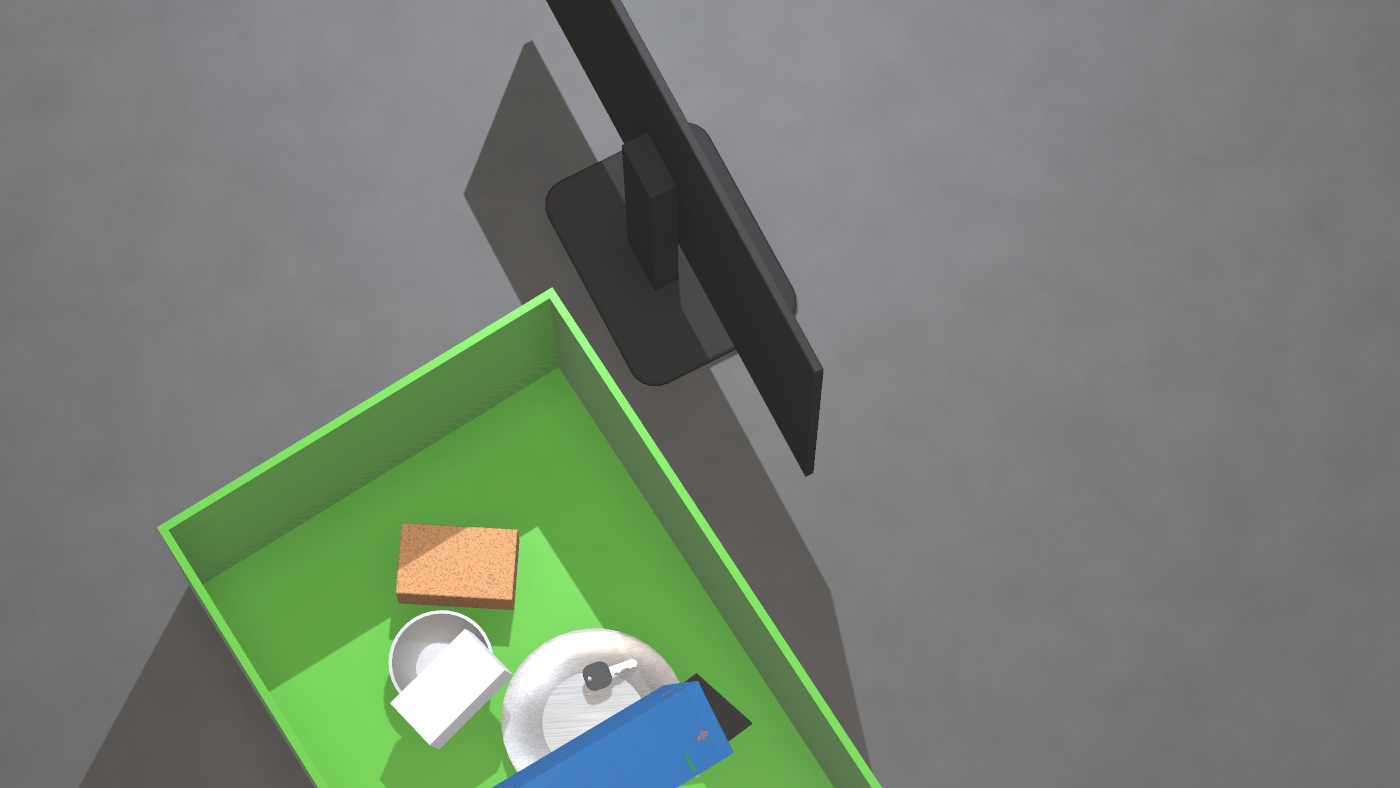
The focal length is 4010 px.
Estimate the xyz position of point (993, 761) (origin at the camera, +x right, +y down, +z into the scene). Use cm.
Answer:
(26.4, 33.0, 360.2)

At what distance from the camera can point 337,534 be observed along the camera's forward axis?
3.66 meters

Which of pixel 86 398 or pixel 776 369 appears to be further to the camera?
pixel 86 398

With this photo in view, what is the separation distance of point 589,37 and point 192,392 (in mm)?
511

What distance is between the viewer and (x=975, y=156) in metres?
3.76

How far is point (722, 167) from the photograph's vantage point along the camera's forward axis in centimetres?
374.4

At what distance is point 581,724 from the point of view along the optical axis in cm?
360.5

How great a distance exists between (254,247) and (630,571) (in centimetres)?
47.0

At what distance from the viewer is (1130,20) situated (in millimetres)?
3794

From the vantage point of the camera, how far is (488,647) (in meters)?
3.60

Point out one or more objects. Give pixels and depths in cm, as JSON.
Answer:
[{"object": "box", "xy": [457, 566], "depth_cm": 360.4}, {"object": "key", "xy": [603, 673], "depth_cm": 360.3}]

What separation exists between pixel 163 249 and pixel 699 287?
501 mm

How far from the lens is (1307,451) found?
12.070 ft

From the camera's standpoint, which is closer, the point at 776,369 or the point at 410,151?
the point at 776,369

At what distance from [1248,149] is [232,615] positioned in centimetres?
104.0

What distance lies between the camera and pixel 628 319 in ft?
12.15

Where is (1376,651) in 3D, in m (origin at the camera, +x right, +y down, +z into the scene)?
(0.613, 0.233, 3.628)
